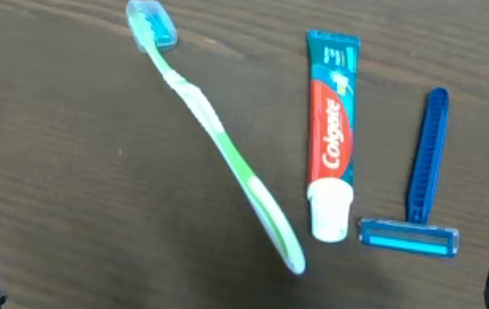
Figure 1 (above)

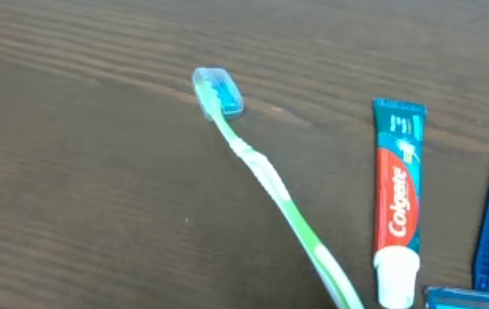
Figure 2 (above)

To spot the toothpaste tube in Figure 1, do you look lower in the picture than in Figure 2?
No

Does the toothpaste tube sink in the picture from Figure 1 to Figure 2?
Yes

